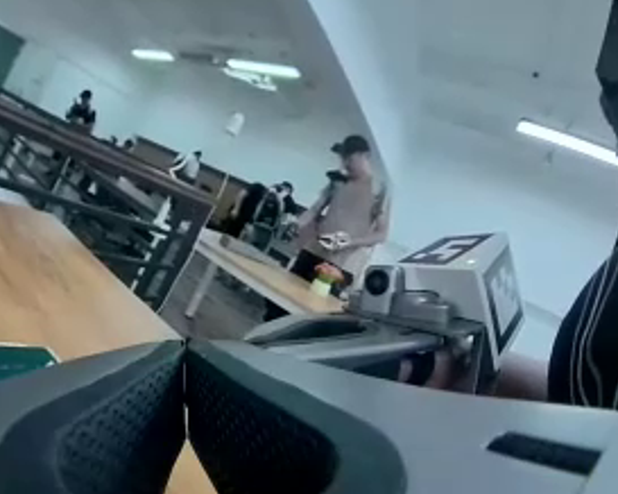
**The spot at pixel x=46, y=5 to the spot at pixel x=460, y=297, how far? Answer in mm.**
Around 6301mm, point to point.

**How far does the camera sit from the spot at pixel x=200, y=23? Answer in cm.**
About 425.9cm from the camera.

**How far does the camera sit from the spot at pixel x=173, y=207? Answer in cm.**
Estimated at 154.9cm.

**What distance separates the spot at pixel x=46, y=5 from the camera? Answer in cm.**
The spot at pixel x=46, y=5 sits about 335.1cm away.

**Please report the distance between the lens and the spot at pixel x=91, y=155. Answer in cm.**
Maybe 99.5cm.

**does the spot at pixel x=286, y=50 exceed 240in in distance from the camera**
no

